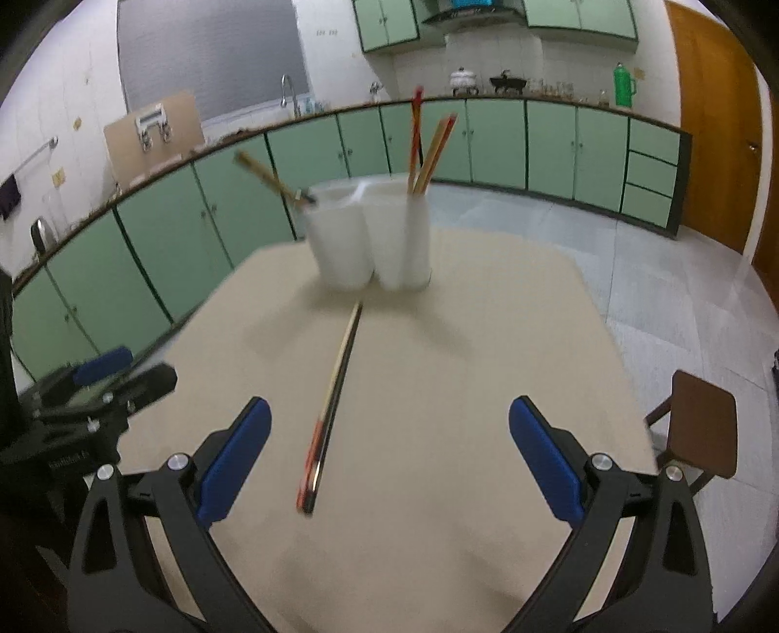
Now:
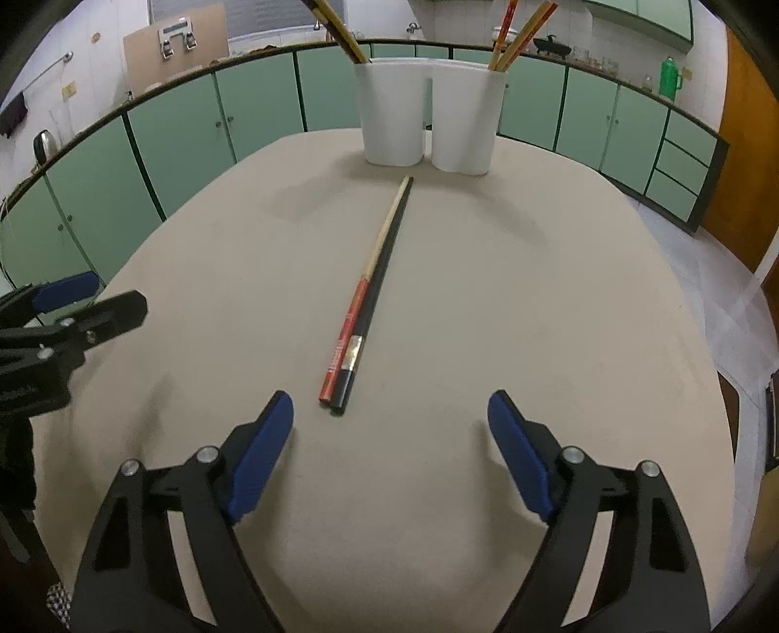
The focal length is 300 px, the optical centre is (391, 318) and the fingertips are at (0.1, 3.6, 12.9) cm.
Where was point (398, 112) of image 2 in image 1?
[342, 247]
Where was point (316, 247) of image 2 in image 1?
[286, 390]
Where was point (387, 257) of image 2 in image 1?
[338, 396]
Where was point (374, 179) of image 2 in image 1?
[330, 309]
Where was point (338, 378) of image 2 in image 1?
[306, 492]
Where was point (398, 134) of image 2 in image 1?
[346, 263]
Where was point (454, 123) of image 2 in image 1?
[390, 248]
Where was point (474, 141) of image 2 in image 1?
[410, 260]
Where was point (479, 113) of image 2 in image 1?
[408, 238]
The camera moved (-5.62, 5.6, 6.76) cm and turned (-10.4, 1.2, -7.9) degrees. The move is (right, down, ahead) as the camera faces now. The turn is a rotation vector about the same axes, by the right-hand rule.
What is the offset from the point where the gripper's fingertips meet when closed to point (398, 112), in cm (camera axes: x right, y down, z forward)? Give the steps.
Match in image 1: (342, 247)
Lens distortion: too large to triangulate
Estimated depth ≈ 24.7 cm
Right of the camera ≈ 0.7 cm
Down from the camera ≈ -20.6 cm
From the fingertips = (right, down, depth) - fingertips = (0.7, -20.6, 24.7) - (0.1, 3.6, 12.9) = (0.6, -24.2, 11.8) cm
Between the fingers? no
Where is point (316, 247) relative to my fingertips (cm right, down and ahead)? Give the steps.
Match in image 1: (286, 390)
Lens distortion: too large to triangulate
Estimated depth ≈ 21.1 cm
Right of the camera ≈ -5.5 cm
Down from the camera ≈ -5.2 cm
From the fingertips = (right, down, depth) - fingertips = (-5.5, -5.2, 21.1) - (0.1, 3.6, 12.9) = (-5.6, -8.8, 8.2) cm
Between the fingers? no
